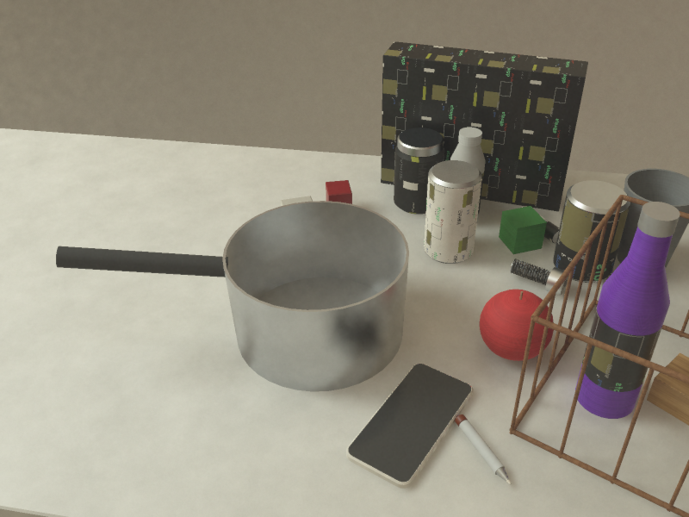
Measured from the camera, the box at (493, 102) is 95.0 cm away.
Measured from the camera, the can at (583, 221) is 83.2 cm away.
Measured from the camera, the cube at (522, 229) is 91.1 cm away.
